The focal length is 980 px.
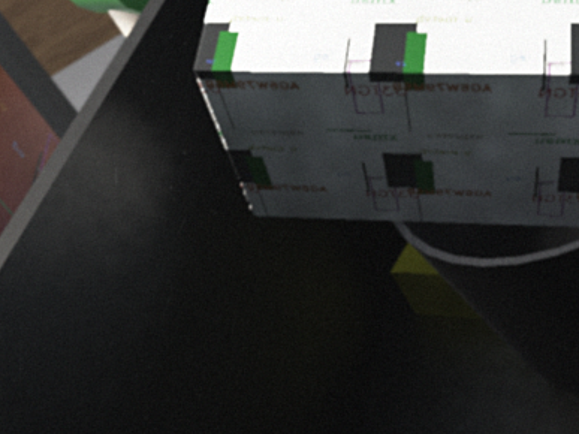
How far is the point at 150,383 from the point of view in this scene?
0.352 meters

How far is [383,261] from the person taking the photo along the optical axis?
555 mm

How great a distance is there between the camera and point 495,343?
48.3 cm

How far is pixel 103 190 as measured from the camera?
0.356 meters

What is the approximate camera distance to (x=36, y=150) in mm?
516

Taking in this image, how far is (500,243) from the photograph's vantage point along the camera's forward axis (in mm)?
464

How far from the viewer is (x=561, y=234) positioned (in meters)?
0.453
